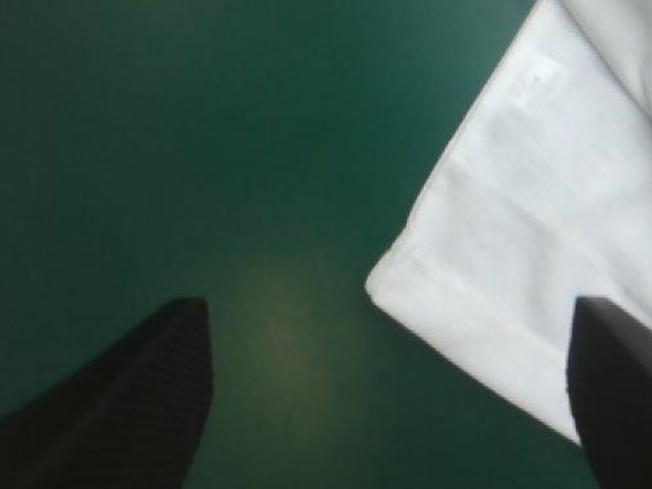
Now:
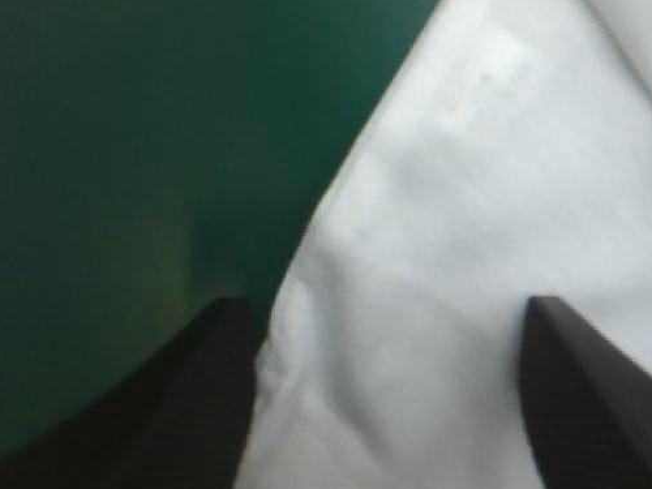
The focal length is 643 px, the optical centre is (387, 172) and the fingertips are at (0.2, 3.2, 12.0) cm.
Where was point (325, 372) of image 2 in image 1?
[442, 238]
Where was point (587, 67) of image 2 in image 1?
[590, 74]
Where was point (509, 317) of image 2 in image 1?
[552, 212]
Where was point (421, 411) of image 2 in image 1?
[499, 262]
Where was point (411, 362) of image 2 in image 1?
[494, 234]
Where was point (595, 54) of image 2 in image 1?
[594, 67]
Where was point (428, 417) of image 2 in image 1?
[503, 266]
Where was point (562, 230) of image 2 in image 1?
[580, 163]
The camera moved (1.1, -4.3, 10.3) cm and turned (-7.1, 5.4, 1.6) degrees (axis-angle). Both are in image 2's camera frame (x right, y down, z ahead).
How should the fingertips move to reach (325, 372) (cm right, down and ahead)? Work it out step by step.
Match in image 1: (442, 238)
Lens distortion: small
With the camera's turn undone = (442, 238) rotated by (7.1, -5.4, -1.6) degrees = (382, 157)
Disparity in y = 157 − 372 = -215 px
Pixels from centre = 157 − 172 = -15 px
Depth = (focal length × move down − pixels from centre × move ahead) ÷ disparity = (643 × (-4.3) − (-15) × 10.3) ÷ (-215) = (-2764.9 − (-154.5)) ÷ (-215) = -2610.4 ÷ (-215) = 12.1 cm
Right of the camera = (x − centre x) × depth ÷ focal length = (325 − 387) × 12.1 ÷ 643 = -1.2 cm
Down from the camera = (y − centre y) × depth ÷ focal length = (372 − 172) × 12.1 ÷ 643 = 3.8 cm
Offset = (right, down, depth) − fingertips = (-1.2, 3.8, 12.1) − (0.2, 3.2, 12.0) = (-1.4, 0.6, 0.1) cm
Between the fingers? yes
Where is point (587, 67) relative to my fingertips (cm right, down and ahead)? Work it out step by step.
Match in image 1: (590, 74)
Lens distortion: small
With the camera's turn undone = (590, 74) rotated by (7.1, -5.4, -1.6) degrees = (526, -11)
Disparity in y = -11 − 67 = -78 px
Pixels from centre = -11 − 172 = -183 px
Depth = (focal length × move down − pixels from centre × move ahead) ÷ disparity = (643 × (-4.3) − (-183) × 10.3) ÷ (-78) = (-2764.9 − (-1884.9)) ÷ (-78) = -880 ÷ (-78) = 11.3 cm
Right of the camera = (x − centre x) × depth ÷ focal length = (587 − 387) × 11.3 ÷ 643 = 3.5 cm
Down from the camera = (y − centre y) × depth ÷ focal length = (67 − 172) × 11.3 ÷ 643 = -1.8 cm
Offset = (right, down, depth) − fingertips = (3.5, -1.8, 11.3) − (0.2, 3.2, 12.0) = (3.3, -5.0, -0.7) cm
Between the fingers? no
